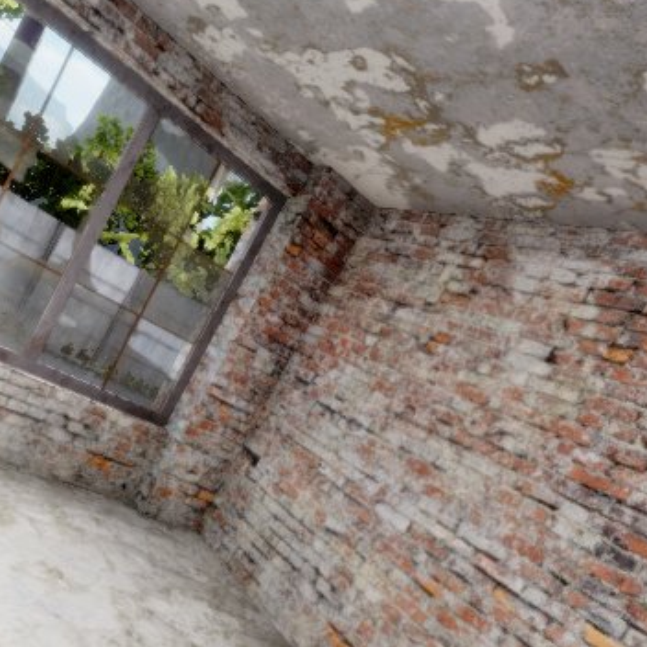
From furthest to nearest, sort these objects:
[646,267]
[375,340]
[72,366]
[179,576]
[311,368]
1. [72,366]
2. [311,368]
3. [375,340]
4. [179,576]
5. [646,267]

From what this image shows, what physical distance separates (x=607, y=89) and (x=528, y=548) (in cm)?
214

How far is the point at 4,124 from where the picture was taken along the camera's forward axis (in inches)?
755

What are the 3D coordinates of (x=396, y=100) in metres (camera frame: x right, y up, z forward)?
(0.35, 1.19, 3.59)

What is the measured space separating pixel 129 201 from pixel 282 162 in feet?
71.7

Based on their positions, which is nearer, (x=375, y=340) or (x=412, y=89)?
(x=412, y=89)

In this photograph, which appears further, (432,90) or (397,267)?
(397,267)

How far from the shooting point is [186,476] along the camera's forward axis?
15.6 feet

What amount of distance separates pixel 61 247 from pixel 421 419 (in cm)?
1632

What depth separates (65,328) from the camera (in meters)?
18.1

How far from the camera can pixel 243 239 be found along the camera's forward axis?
5328 millimetres

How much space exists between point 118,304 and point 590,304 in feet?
57.3

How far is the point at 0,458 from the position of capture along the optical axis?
12.9 ft

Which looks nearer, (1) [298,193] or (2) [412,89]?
(2) [412,89]

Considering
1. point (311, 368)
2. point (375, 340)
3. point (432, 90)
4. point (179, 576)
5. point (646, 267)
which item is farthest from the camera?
point (311, 368)

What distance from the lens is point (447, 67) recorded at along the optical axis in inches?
123

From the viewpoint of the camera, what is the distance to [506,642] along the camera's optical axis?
3.01 metres

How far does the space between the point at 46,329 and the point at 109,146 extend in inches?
788

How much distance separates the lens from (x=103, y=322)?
1887 cm

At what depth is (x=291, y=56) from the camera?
12.1 feet

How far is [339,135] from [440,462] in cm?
230

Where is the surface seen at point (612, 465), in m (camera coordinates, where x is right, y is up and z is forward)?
(1.41, -0.74, 3.15)

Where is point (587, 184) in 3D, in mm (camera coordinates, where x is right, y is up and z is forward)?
(1320, 677, 3500)
